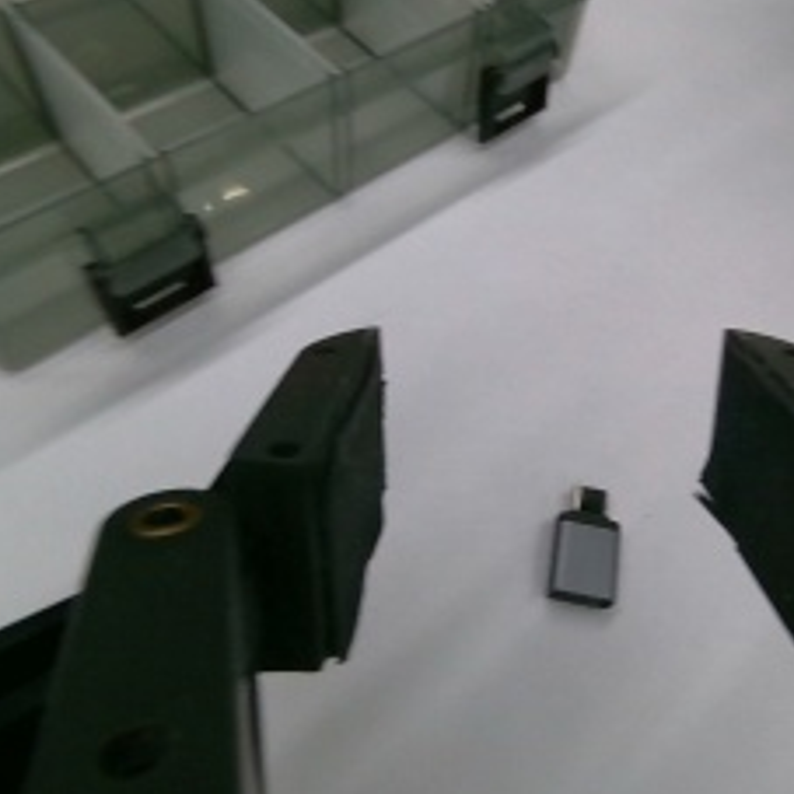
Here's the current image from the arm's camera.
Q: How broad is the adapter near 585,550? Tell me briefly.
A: It measures about 1.5 cm.
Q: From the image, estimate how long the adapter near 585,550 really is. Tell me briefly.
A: Around 2.6 cm long.
